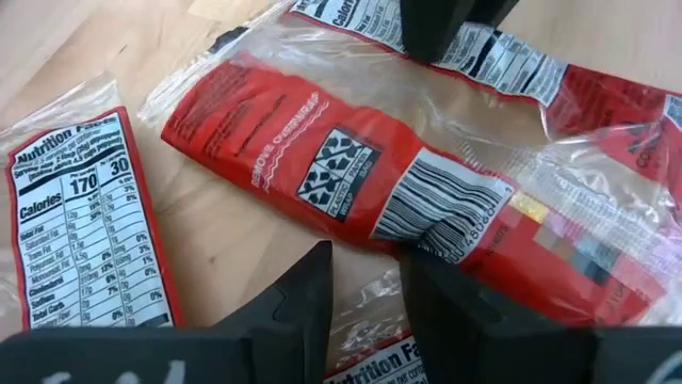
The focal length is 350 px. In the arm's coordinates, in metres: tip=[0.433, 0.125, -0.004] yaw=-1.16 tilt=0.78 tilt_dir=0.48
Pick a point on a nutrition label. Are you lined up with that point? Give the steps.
Nutrition label: pixel (86, 223)
Going straight down, the gripper lands at: (372, 253)
Error right in the image ≈ -0.089 m
Error up in the image ≈ 0.007 m
Image right, in the arm's axes = (cos(yaw), sin(yaw)) = (cos(-1.16), sin(-1.16)) = (0.399, -0.917)
Image up, in the arm's axes = (-sin(yaw), cos(yaw)) = (0.917, 0.399)
Move = error right × image right + error up × image up = -0.089 × (0.399, -0.917) + 0.007 × (0.917, 0.399) = (-0.029, 0.084) m
Goal = tip + move = (0.433, 0.125) + (-0.029, 0.084) = (0.404, 0.209) m
Distance to move = √((-0.029)² + 0.084²) = 0.089 m
Lined up (within 0.02 m)? 0.089 ≥ 0.02, so no
